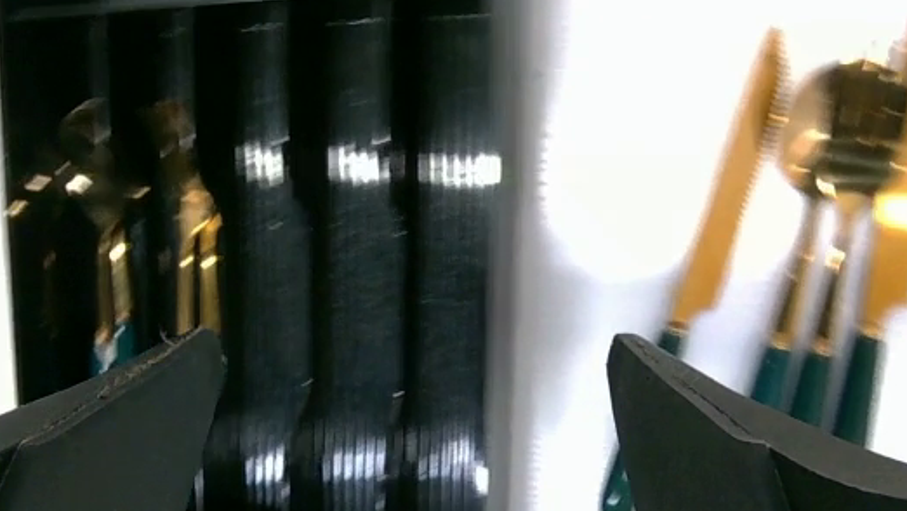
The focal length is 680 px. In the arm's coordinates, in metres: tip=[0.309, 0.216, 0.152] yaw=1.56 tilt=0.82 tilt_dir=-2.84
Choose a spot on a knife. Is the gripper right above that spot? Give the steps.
Knife: at (902, 204)
Where the gripper would land: (532, 276)
Gap right in the picture ≈ 0.130 m
Gap up in the picture ≈ 0.030 m
Picture right, in the arm's axes = (cos(yaw), sin(yaw)) = (cos(1.56), sin(1.56)) = (0.011, 1.000)
Picture up, in the arm's axes = (-sin(yaw), cos(yaw)) = (-1.000, 0.011)
Move = gap right * picture right + gap up * picture up = 0.130 * (0.011, 1.000) + 0.030 * (-1.000, 0.011) = (-0.029, 0.130) m
Goal = tip + move = (0.309, 0.216) + (-0.029, 0.130) = (0.280, 0.346) m
Distance to move = sqrt((-0.029)^2 + 0.130^2) = 0.133 m
Lined up (within 0.02 m)? 0.133 >= 0.02, so no
